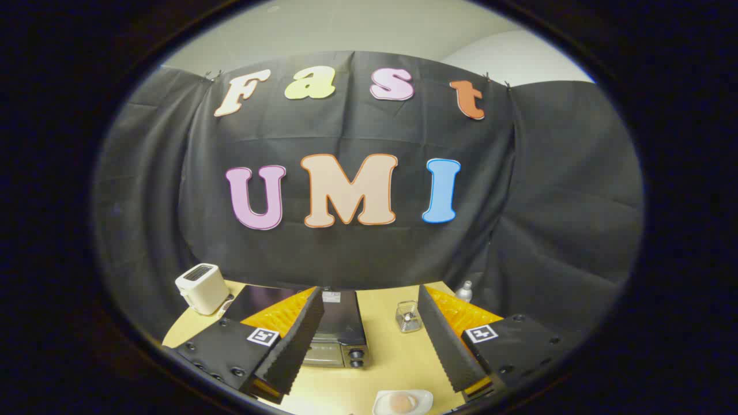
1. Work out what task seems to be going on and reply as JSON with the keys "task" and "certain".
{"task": "possibly using a two-fingered gripper to handle items on a table, though nothing is clearly being held", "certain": false}
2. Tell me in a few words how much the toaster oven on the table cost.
Can't tell its price from the photo.
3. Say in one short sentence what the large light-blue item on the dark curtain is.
It is a cutout of the capital letter I.
4. From the camera, how far is the pale wooden table near x=392, y=351, in centimetres?
42.3 cm
